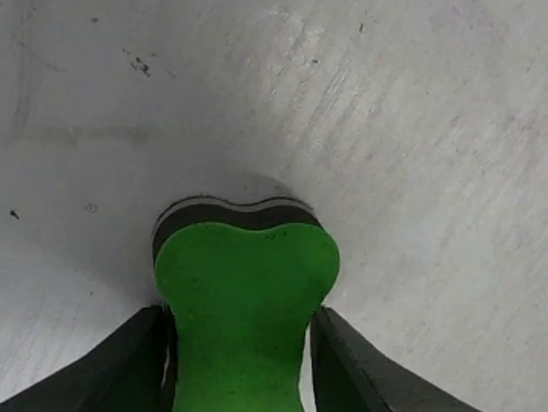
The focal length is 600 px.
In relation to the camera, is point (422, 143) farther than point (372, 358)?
Yes

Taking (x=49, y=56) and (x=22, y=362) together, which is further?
(x=22, y=362)

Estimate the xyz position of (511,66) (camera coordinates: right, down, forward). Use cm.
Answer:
(5.3, -3.1, 13.9)

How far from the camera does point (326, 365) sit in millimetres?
121

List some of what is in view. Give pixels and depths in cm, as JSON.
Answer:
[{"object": "green eraser", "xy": [241, 332], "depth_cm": 13.4}]

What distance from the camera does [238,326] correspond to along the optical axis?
13.3 cm

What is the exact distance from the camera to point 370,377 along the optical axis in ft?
0.32

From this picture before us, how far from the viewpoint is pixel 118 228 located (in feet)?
0.45

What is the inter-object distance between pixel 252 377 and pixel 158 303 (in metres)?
0.03

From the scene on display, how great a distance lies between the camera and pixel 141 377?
0.12 m

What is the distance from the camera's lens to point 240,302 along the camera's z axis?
0.13 meters

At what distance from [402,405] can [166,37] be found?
81 millimetres

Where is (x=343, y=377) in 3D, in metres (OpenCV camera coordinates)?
(0.012, 0.029, 0.102)

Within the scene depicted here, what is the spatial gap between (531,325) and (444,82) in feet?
0.27

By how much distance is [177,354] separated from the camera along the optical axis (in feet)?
0.45

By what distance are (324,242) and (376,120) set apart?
0.100 feet

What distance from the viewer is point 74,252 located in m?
0.14

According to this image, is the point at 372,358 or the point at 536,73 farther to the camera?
the point at 536,73
